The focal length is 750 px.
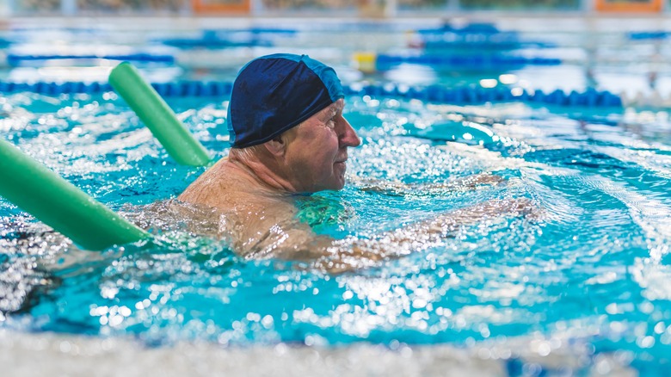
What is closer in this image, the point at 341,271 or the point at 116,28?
the point at 341,271

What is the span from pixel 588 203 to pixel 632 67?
252 inches

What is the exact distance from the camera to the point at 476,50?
10.6 m

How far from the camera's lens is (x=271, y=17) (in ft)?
54.2

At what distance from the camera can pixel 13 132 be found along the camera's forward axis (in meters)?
4.80

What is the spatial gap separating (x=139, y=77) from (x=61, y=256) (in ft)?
4.65

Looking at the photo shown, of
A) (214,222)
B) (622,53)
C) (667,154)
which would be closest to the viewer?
(214,222)

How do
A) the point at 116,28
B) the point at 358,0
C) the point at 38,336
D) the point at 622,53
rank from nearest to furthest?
the point at 38,336, the point at 622,53, the point at 116,28, the point at 358,0

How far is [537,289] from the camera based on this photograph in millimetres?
2082

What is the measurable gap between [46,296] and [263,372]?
2.63 feet

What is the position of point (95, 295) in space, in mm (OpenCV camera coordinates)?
(-668, 298, 2084)

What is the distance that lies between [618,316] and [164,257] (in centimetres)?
132

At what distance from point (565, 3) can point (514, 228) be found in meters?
15.9

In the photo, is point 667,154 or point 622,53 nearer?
point 667,154

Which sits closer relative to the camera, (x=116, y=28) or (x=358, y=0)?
(x=116, y=28)

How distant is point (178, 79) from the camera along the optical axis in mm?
7824

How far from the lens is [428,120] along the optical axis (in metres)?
5.24

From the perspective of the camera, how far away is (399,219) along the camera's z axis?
279cm

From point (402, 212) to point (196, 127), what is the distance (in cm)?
249

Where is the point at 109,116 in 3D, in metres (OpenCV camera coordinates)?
(-1.64, -0.52, 5.46)

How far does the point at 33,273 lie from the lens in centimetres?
220

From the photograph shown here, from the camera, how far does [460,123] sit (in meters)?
5.11

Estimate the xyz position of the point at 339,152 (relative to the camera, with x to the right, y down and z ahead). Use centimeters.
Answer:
(1, -13, 276)
